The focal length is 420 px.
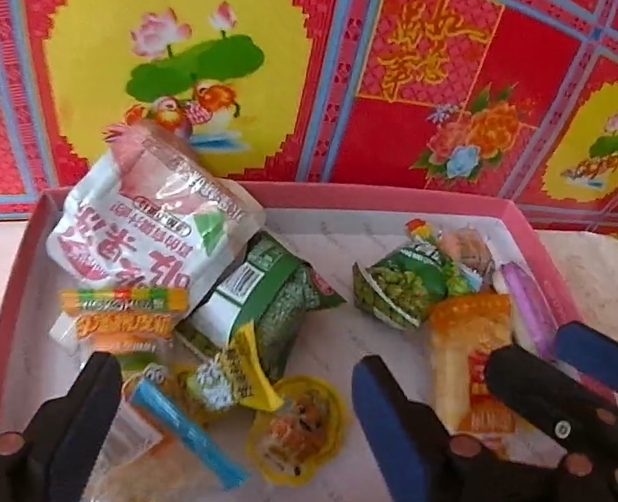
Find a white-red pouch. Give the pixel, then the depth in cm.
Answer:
[149,229], 16.3 cm

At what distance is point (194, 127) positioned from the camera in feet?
0.611

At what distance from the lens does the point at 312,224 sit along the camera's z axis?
232mm

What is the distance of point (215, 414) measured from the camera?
141mm

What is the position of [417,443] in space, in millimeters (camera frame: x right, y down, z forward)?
(24, 39, 78)

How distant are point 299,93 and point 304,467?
15.8 centimetres

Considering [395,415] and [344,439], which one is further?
[344,439]

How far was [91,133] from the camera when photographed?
0.567 ft

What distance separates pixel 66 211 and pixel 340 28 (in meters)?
0.140

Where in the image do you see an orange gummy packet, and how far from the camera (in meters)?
(121, 318), 0.144 meters

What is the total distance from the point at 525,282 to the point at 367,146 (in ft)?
0.371

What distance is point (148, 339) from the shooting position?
5.70 inches

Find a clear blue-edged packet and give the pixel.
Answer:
(149, 462)

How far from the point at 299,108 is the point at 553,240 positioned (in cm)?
23.3

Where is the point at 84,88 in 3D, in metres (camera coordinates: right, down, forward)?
(-0.095, -0.072, 0.154)

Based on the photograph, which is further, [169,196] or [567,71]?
[567,71]

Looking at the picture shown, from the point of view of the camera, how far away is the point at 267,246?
0.172 metres

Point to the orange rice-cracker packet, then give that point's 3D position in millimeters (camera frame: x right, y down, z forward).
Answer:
(468, 373), at (68, 50, 161)

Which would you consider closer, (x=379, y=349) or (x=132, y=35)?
(x=132, y=35)

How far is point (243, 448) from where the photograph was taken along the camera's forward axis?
0.496 feet

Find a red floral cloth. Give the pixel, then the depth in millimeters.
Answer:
[183,57], 157 millimeters

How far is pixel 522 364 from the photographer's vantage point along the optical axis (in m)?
0.118
